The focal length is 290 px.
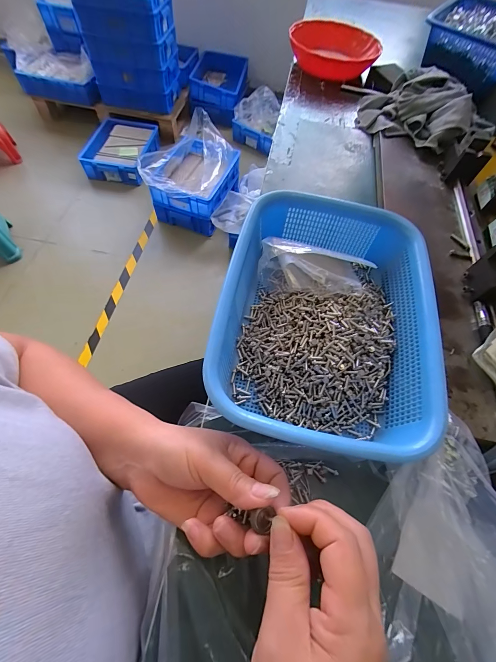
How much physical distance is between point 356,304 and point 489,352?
0.143 m

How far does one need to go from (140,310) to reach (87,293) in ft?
0.936

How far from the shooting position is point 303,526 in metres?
0.182

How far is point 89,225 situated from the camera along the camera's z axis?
165.7 cm

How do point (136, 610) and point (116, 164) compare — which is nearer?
point (136, 610)

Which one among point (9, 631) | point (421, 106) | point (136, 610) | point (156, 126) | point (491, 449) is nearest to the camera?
point (9, 631)

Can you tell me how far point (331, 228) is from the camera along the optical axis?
1.258 ft

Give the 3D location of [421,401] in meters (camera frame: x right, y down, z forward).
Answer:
(0.155, 0.063, 0.260)

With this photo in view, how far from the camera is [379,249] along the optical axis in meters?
0.375

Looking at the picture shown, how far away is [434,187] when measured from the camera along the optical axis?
0.481m

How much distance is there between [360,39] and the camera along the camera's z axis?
68.6 centimetres

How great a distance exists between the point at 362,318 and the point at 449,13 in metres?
0.891

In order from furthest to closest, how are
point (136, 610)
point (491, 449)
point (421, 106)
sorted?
1. point (421, 106)
2. point (491, 449)
3. point (136, 610)

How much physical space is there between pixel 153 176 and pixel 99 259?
0.457 meters

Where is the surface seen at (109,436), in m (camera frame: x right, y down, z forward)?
(-0.118, 0.090, 0.249)

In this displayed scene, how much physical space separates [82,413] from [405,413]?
297 millimetres

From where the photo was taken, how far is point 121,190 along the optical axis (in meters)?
1.582

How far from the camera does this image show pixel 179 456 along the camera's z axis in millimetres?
221

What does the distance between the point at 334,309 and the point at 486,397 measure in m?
0.188

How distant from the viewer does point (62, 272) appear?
1.348 metres

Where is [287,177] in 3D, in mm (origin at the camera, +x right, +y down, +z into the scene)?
(67, -256, 487)

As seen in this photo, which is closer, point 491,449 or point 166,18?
point 491,449
